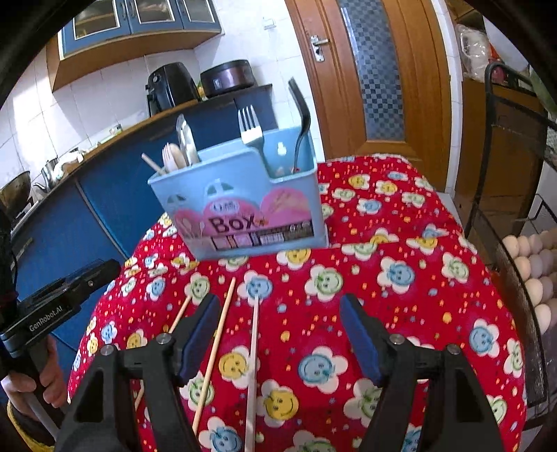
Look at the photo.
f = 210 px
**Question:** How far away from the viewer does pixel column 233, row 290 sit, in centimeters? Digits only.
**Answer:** 23.0

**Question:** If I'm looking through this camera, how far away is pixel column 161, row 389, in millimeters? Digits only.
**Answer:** 48

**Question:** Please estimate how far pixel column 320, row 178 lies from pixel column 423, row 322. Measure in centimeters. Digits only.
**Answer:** 31.2

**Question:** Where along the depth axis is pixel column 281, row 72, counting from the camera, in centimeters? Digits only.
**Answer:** 104.5

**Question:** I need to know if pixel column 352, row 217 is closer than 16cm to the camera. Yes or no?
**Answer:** No.

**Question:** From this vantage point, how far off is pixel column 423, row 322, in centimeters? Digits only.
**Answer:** 14.4

